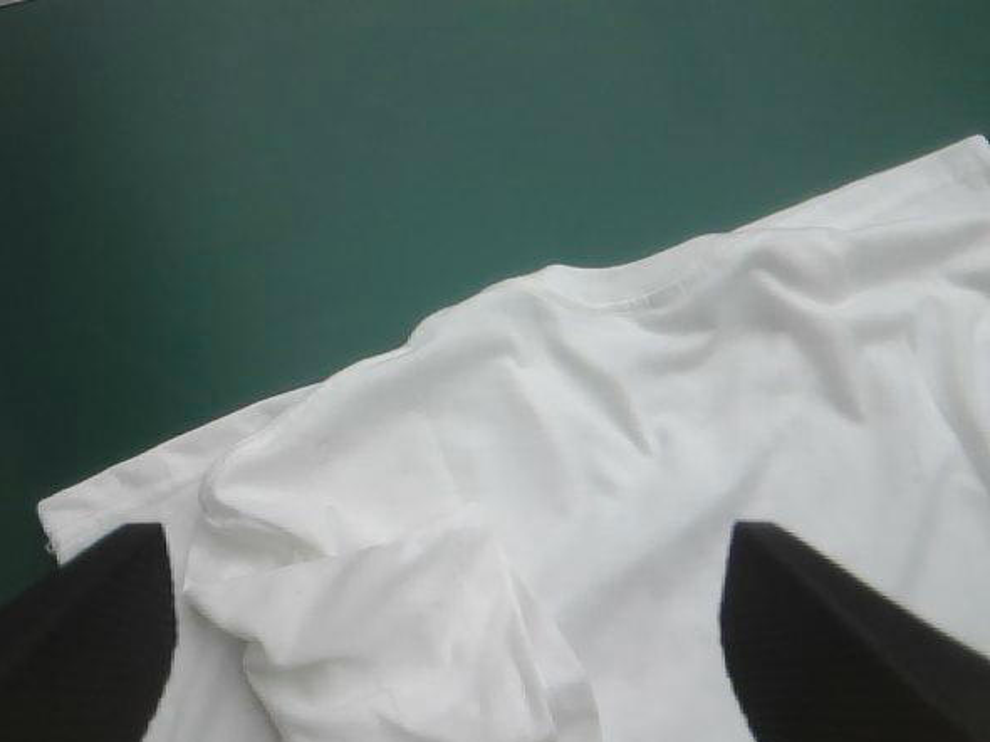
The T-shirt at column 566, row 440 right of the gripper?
yes
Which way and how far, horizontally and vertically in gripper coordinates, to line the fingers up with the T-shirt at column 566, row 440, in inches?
right 2.2, down 3.9
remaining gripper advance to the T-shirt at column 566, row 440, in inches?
9.6
